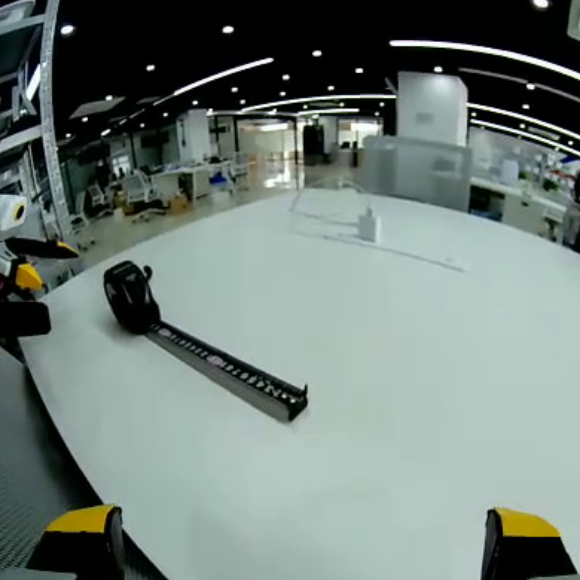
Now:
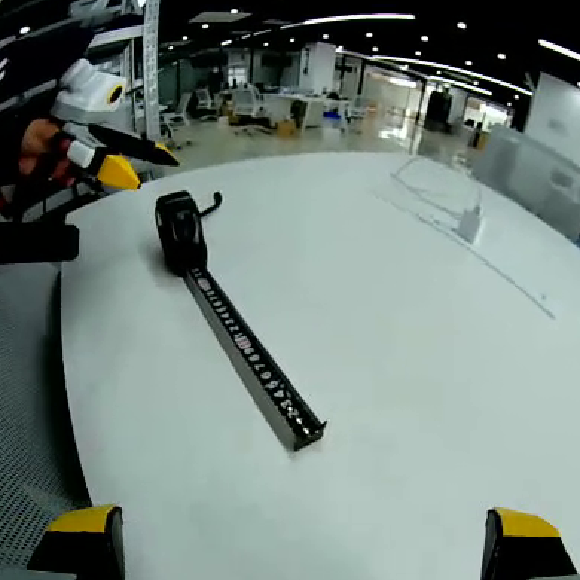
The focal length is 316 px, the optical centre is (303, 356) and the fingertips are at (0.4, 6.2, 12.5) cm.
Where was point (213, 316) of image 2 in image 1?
[181, 351]
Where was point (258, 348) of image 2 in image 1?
[229, 360]
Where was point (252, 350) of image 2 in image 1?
[225, 363]
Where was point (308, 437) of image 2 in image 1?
[297, 406]
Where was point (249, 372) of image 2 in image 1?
[228, 379]
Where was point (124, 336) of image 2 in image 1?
[106, 388]
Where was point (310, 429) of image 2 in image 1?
[295, 398]
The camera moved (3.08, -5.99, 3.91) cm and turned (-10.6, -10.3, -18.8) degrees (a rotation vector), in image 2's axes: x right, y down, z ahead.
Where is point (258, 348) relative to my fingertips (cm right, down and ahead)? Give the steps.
Same point in image 1: (229, 360)
Lens distortion: small
With the camera's turn undone = (229, 360) rotated by (10.6, 10.3, 18.8) degrees = (298, 288)
Parallax in y = 288 - 348 = -60 px
Pixels from centre = 288 - 356 = -68 px
Depth = (focal length × move down - pixels from centre × move ahead) / parallax = (316 × (-5.99) - (-68) × 3.91) / (-60) = (-1892.84 - (-265.88)) / (-60) = -1626.96 / (-60) = 27.1 cm
Right of the camera = (x - centre x) × depth / focal length = (258 - 303) × 27.1 / 316 = -3.9 cm
Down from the camera = (y - centre y) × depth / focal length = (348 - 356) × 27.1 / 316 = -0.7 cm
Offset = (right, down, depth) - fingertips = (-3.9, -0.7, 27.1) - (0.4, 6.2, 12.5) = (-4.3, -6.9, 14.6) cm
If I closed now, would that point be between the fingertips? no
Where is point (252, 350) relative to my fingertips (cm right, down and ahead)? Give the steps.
Same point in image 1: (225, 363)
Lens distortion: small
With the camera's turn undone = (225, 363) rotated by (10.6, 10.3, 18.8) degrees = (293, 289)
Parallax in y = 289 - 350 = -61 px
Pixels from centre = 289 - 356 = -67 px
Depth = (focal length × move down - pixels from centre × move ahead) / parallax = (316 × (-5.99) - (-67) × 3.91) / (-61) = (-1892.84 - (-261.97)) / (-61) = -1630.87 / (-61) = 26.7 cm
Right of the camera = (x - centre x) × depth / focal length = (252 - 303) × 26.7 / 316 = -4.3 cm
Down from the camera = (y - centre y) × depth / focal length = (350 - 356) × 26.7 / 316 = -0.5 cm
Offset = (right, down, depth) - fingertips = (-4.3, -0.5, 26.7) - (0.4, 6.2, 12.5) = (-4.7, -6.7, 14.2) cm
If I closed now, would that point be between the fingertips? no
